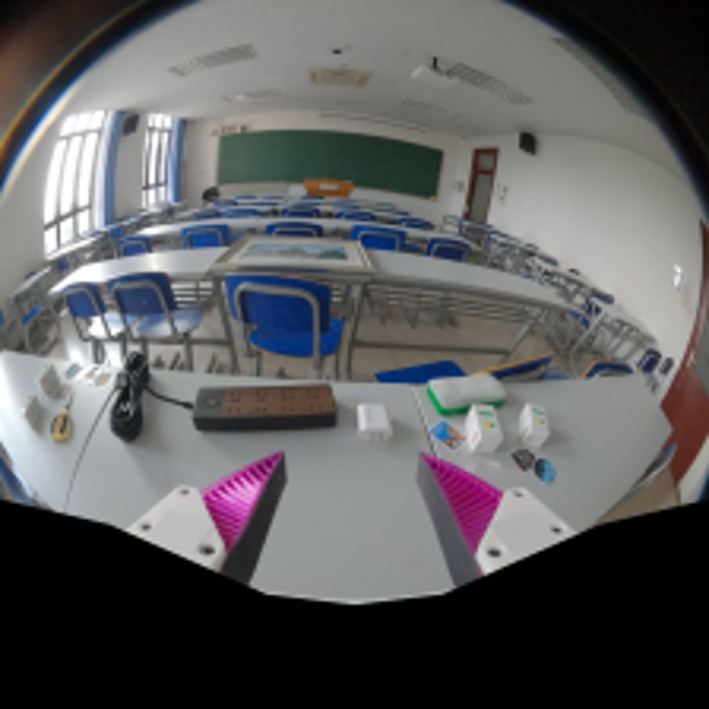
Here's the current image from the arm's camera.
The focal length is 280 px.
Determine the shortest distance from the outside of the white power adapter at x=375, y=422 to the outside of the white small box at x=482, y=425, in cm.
13.3 centimeters.
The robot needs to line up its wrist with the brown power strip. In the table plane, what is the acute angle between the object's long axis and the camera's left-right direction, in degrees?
12°.
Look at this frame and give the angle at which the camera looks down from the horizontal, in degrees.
36°.
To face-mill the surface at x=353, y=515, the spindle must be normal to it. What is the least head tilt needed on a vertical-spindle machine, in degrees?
0°.
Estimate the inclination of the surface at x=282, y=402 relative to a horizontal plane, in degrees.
2°.
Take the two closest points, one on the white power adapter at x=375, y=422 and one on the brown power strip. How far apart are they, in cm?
3.7 centimeters.
